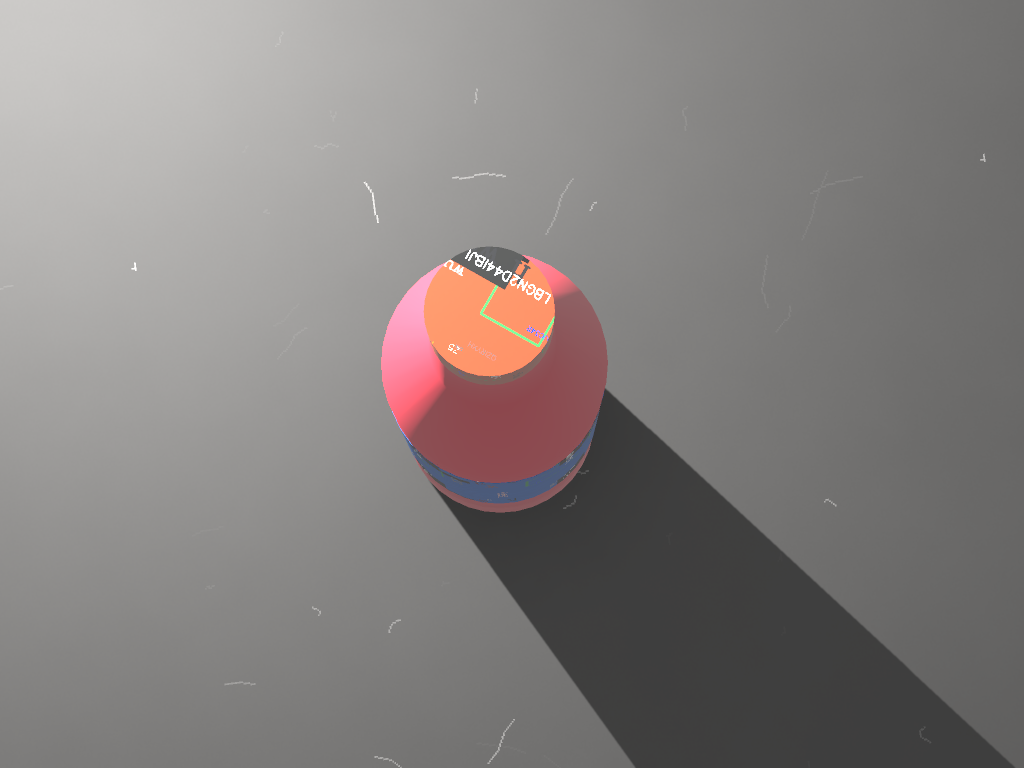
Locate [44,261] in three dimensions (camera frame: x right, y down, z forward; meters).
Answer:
(-0.150, -0.039, 0.823)

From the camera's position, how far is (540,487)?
747mm

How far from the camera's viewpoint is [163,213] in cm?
82.5

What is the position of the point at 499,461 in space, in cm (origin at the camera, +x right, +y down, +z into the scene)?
(-0.3, 2.0, 66.8)

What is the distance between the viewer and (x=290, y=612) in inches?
31.87

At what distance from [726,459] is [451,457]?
0.166m

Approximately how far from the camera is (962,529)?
81.1 centimetres

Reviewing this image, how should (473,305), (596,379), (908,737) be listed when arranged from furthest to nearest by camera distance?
(908,737), (596,379), (473,305)

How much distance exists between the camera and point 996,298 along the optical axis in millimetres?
820

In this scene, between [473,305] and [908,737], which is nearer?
[473,305]

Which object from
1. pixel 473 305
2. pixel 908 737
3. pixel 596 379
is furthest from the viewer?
pixel 908 737

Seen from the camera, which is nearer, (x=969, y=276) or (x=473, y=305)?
(x=473, y=305)

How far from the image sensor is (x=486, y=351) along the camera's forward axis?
58.6 cm

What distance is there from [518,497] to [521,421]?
0.363 feet

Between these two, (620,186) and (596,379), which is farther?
(620,186)

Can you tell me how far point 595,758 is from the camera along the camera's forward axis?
803 millimetres

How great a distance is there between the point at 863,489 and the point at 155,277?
23.6 centimetres

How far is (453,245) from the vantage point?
2.700ft

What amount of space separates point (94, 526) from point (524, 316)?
10.65 inches

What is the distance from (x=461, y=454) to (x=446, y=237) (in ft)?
0.557

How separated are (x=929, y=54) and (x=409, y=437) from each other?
0.253m

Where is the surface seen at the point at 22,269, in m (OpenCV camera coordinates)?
(-0.157, -0.037, 0.823)

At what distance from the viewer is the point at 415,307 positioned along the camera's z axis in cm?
66.3
